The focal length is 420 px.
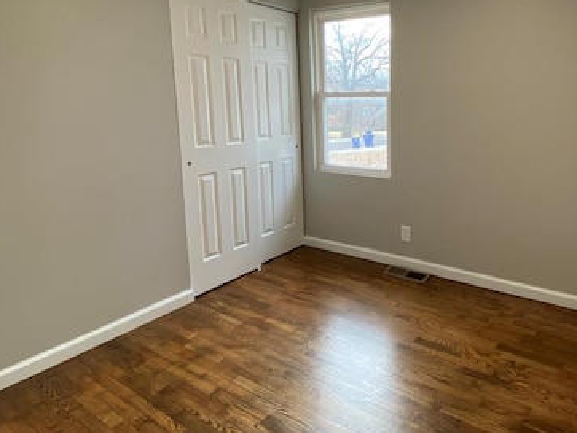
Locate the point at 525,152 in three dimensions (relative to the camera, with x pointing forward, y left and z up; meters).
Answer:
(2.44, -1.54, 0.41)

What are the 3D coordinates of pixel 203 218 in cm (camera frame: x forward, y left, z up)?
(313, 55, 1)

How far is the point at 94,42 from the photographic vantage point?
7.93 feet

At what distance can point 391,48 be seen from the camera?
2.91 meters

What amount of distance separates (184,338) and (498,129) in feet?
7.67

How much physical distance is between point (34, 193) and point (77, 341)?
33.4 inches

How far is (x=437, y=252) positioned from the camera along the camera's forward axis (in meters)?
3.09

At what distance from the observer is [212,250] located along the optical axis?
323 centimetres

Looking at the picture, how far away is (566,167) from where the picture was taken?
2.29 meters

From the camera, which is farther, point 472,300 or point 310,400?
point 472,300

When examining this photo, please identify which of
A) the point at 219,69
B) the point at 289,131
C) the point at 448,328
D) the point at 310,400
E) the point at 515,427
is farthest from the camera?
the point at 289,131

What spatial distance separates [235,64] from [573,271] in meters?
2.72

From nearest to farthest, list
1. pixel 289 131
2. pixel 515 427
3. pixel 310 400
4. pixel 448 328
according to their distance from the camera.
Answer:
pixel 515 427, pixel 310 400, pixel 448 328, pixel 289 131

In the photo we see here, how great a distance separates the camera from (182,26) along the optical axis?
2.73 meters

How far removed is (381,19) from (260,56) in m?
0.99

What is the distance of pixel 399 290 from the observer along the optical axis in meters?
2.98

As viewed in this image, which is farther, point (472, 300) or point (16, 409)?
point (472, 300)

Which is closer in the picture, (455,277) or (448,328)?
(448,328)

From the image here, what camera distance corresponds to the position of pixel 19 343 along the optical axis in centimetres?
249

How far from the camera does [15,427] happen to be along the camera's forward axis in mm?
2200

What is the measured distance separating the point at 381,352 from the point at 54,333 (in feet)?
5.65

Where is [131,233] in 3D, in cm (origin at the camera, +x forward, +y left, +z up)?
(278, 89, -7)

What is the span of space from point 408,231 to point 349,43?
162cm
